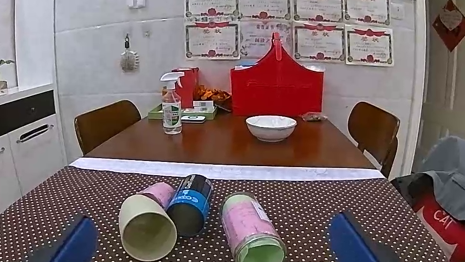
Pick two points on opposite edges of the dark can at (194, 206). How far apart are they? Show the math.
True size ~ 6.1 cm
Edges: (172, 198), (208, 212)
Size in pixels = sqrt((208 - 172)**2 + (212 - 198)**2) = 39 px
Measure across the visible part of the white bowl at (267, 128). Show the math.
True size ~ 14.8 cm
Edges: (248, 128), (294, 128)
Size in pixels = 294 - 248 = 46 px
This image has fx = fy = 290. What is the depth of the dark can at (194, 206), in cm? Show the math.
Distance from the camera = focal length * true size / size in pixels = 290 * 6.1 / 39 = 45.4 cm
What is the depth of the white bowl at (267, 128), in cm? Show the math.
Distance from the camera = focal length * true size / size in pixels = 290 * 14.8 / 46 = 93.3 cm
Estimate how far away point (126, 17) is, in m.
1.441
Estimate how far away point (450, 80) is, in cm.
174.7
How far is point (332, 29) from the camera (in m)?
1.319
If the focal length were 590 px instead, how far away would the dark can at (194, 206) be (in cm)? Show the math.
Distance from the camera = focal length * true size / size in pixels = 590 * 6.1 / 39 = 92.3 cm
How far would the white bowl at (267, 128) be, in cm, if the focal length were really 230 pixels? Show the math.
Distance from the camera = focal length * true size / size in pixels = 230 * 14.8 / 46 = 74.0 cm
